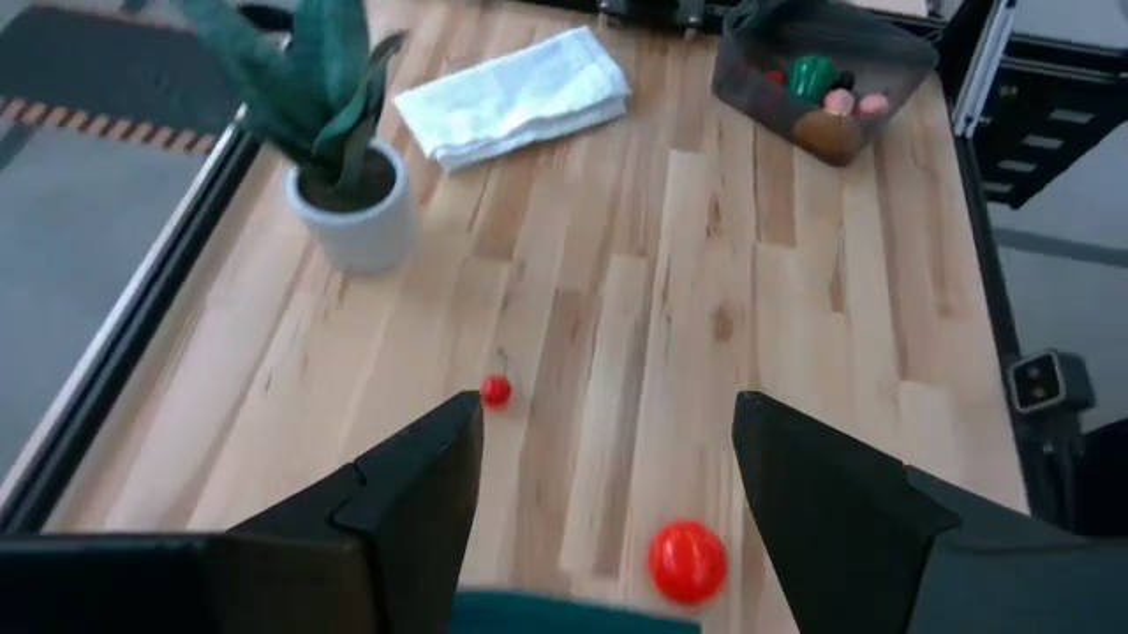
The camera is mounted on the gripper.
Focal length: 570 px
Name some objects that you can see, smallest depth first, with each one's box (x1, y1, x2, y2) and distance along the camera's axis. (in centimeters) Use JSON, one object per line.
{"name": "red cherry", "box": [649, 520, 728, 606], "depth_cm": 38.3}
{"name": "potted green plant", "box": [178, 0, 414, 275], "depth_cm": 39.4}
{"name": "small black camera", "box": [1006, 349, 1095, 416], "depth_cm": 45.2}
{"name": "brown potato", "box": [791, 111, 864, 166], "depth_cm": 59.2}
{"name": "teal object", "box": [788, 55, 839, 106], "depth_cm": 60.5}
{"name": "white cloth", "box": [395, 26, 631, 171], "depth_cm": 62.0}
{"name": "gray plastic bin", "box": [712, 0, 938, 166], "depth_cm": 66.5}

